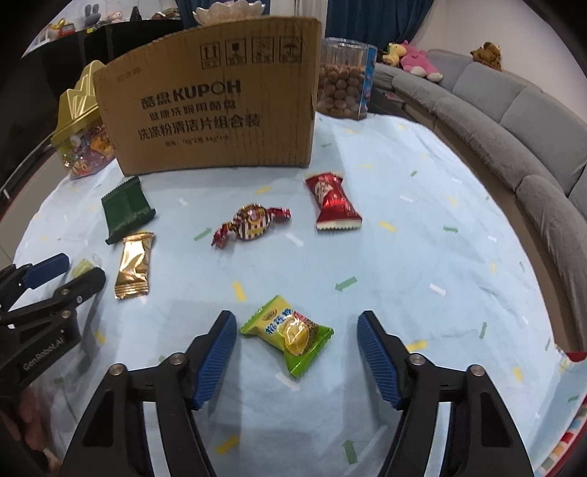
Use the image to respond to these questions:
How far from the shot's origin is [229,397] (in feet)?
0.316

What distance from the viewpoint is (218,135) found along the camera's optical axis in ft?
0.606

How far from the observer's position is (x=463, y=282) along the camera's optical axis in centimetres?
14.0

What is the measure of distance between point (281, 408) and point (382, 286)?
0.096 meters

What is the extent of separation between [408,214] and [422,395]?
0.164 meters

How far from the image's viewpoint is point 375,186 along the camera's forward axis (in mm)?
206

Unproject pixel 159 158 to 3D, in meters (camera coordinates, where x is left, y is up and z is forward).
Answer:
(0.151, 0.103, 0.200)

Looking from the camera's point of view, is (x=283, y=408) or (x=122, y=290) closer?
(x=283, y=408)

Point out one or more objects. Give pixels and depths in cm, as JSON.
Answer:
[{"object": "yellow-green packet", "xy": [290, 335], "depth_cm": 10.5}]

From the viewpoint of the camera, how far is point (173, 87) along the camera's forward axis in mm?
138

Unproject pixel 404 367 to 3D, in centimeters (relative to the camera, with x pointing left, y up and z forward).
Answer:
(-4.0, -4.3, 7.0)

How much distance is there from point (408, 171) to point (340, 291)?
0.183 metres

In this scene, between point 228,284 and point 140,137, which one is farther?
point 140,137

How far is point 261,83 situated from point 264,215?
0.369 ft

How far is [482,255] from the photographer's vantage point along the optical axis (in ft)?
0.515

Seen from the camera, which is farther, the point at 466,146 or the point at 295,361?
the point at 466,146

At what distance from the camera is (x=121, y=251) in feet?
0.487

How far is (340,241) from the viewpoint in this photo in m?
0.162
